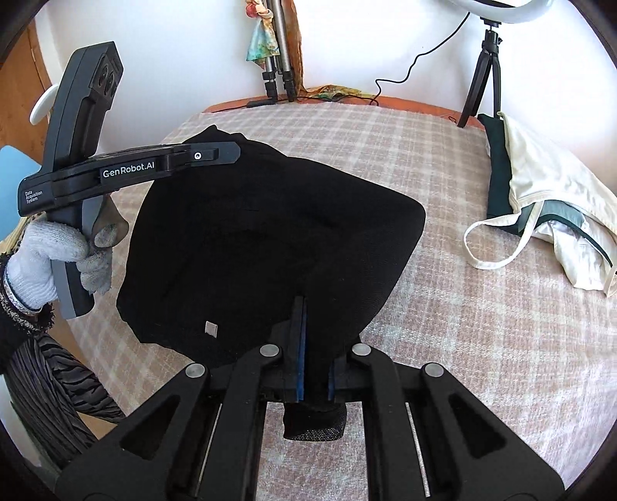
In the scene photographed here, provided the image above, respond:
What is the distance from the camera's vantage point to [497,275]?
6.58 inches

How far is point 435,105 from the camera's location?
1.274ft

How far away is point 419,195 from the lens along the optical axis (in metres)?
0.24

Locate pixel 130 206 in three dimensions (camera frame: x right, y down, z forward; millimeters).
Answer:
(-312, -64, 323)

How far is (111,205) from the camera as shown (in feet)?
0.45

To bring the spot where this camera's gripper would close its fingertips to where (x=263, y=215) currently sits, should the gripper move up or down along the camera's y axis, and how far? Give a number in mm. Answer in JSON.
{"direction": "up", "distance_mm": 56}

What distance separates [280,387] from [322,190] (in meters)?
0.12

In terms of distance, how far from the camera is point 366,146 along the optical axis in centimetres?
30.1

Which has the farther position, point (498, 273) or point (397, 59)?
point (397, 59)

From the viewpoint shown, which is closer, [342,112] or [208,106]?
[342,112]

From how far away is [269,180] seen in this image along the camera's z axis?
0.564 feet

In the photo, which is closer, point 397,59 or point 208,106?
point 397,59

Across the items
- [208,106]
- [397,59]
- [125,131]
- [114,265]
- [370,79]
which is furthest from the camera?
[125,131]

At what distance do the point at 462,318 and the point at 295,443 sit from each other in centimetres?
15.7

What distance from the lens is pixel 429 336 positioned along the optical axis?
0.15m

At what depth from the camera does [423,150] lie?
28.3 cm

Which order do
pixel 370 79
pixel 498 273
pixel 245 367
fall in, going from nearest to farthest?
pixel 245 367 → pixel 498 273 → pixel 370 79

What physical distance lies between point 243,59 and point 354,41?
0.28 m

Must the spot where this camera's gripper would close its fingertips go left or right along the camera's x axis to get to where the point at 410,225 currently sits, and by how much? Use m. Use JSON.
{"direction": "right", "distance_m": 0.060}

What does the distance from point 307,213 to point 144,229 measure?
0.14 metres

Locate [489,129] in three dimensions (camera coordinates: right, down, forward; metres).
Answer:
(0.253, -0.161, 0.236)

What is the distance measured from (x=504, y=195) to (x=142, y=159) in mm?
316

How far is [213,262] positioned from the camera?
0.532 feet

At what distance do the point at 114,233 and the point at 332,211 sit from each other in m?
0.17

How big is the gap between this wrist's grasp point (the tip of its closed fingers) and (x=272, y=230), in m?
0.06

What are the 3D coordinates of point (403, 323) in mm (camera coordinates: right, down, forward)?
(71, 61, 164)

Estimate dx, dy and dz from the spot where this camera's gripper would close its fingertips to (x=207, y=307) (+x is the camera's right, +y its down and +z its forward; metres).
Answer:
(-0.073, 0.009, 0.022)
